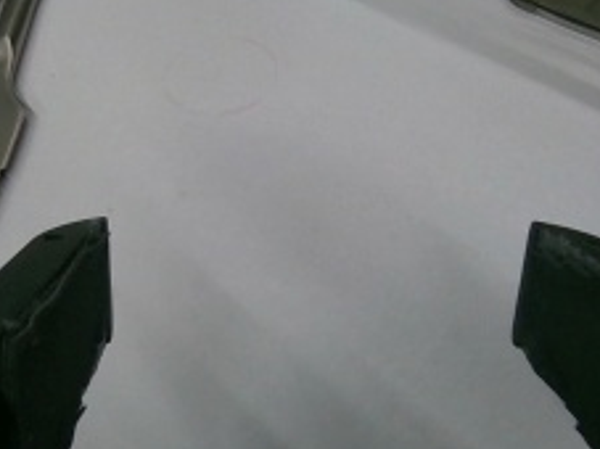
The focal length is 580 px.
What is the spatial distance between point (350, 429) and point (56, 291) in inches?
2.91

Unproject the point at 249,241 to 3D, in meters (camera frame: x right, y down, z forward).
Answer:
(-0.013, 0.004, 0.151)

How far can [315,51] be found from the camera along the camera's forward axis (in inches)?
7.63

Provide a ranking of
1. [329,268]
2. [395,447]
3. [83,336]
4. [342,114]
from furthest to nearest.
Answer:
1. [342,114]
2. [329,268]
3. [395,447]
4. [83,336]

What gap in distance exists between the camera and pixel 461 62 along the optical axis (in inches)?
7.63

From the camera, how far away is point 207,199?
0.160 m

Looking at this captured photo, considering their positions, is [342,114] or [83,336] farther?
[342,114]

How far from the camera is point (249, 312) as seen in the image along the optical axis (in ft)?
0.457

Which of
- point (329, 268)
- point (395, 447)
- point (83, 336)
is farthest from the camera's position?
point (329, 268)

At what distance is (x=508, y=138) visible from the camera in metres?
0.175

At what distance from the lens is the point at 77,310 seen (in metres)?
0.080

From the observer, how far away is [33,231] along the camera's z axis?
0.513ft

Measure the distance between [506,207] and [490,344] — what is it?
4.3 cm

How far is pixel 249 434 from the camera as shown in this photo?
0.123 metres

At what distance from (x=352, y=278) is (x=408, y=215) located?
0.025 metres

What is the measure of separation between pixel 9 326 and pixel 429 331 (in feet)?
0.320

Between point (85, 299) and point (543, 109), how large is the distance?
152 millimetres

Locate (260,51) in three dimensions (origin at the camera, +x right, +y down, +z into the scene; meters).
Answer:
(-0.014, -0.059, 0.194)

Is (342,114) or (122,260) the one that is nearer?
(122,260)

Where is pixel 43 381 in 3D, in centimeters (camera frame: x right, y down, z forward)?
(-3.2, 1.9, 6.9)

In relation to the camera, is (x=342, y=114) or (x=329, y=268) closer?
(x=329, y=268)

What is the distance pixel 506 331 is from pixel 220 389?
6.7 centimetres

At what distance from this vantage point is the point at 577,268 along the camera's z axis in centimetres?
8.6
